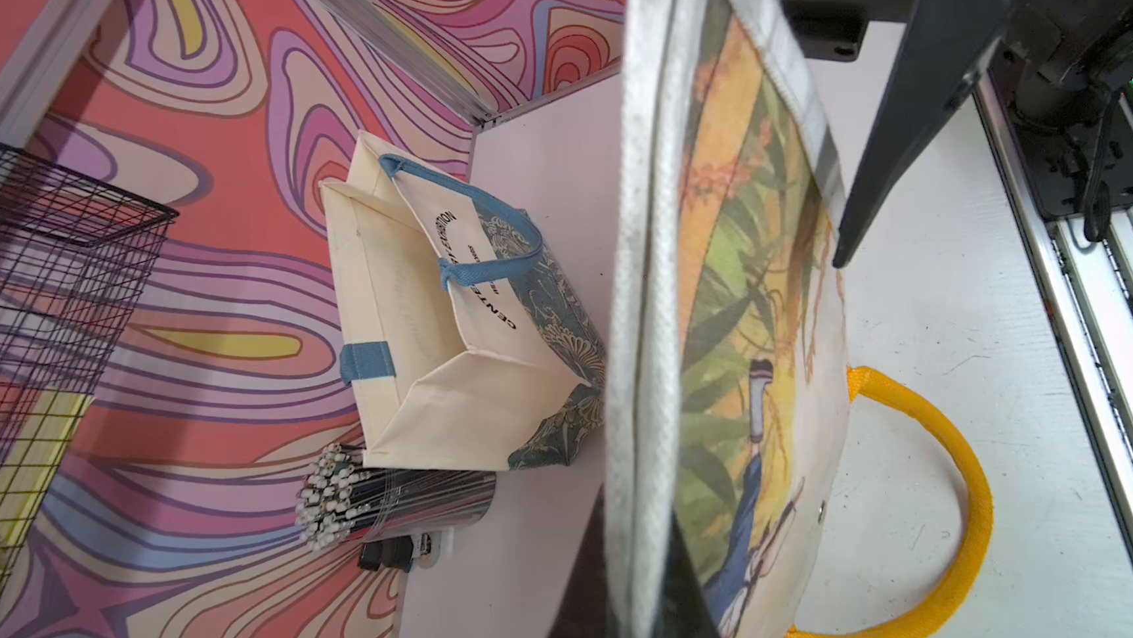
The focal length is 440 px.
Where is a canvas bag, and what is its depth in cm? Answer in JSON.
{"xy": [474, 349], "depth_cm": 30.6}
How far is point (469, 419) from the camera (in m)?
0.363
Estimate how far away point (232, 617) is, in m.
0.448
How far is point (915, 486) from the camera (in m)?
0.357
